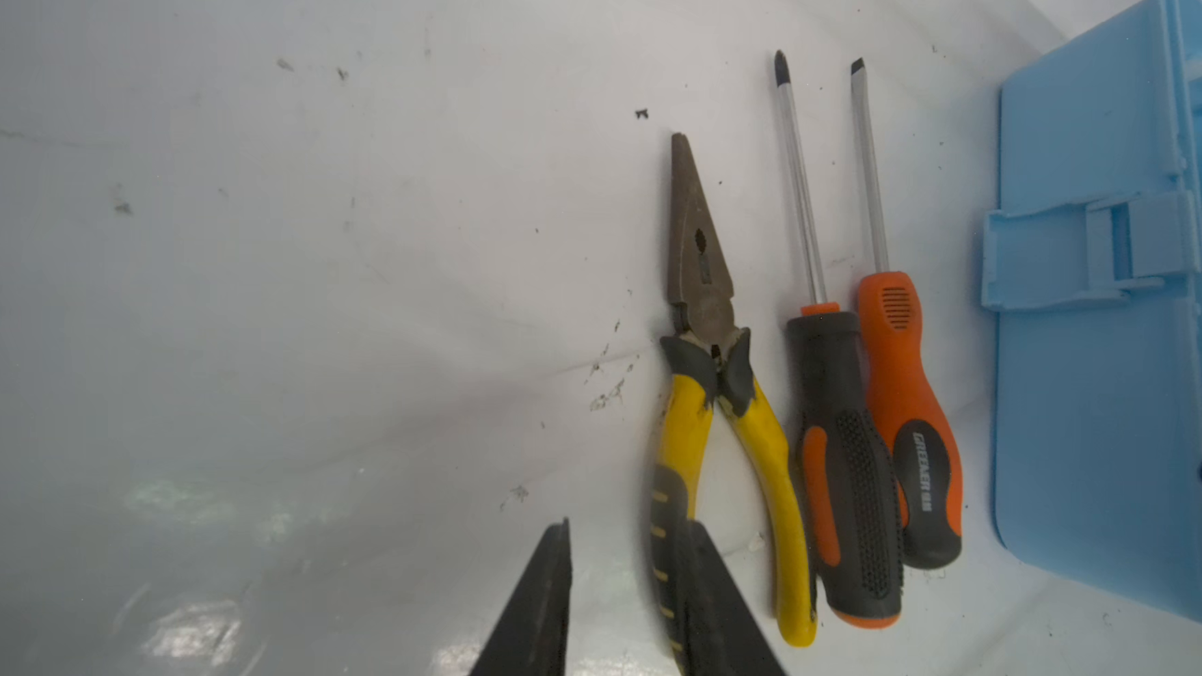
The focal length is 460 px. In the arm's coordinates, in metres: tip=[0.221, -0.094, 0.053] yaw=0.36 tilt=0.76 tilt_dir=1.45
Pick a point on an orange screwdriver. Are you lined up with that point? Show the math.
Orange screwdriver: pixel (913, 427)
Spot straight below the gripper: (558, 502)
Gap right in the image ≈ 0.123 m
Gap up in the image ≈ 0.017 m
Image right, in the arm's axes = (cos(yaw), sin(yaw)) = (cos(0.36), sin(0.36)) = (0.936, 0.352)
Image up, in the arm's axes = (-sin(yaw), cos(yaw)) = (-0.352, 0.936)
Move = gap right × image right + gap up × image up = 0.123 × (0.936, 0.352) + 0.017 × (-0.352, 0.936) = (0.109, 0.059) m
Goal = tip + move = (0.221, -0.094) + (0.109, 0.059) = (0.330, -0.035) m
Length of the move = √(0.109² + 0.059²) = 0.124 m
Lined up (within 0.02 m)? 0.124 ≥ 0.02, so no
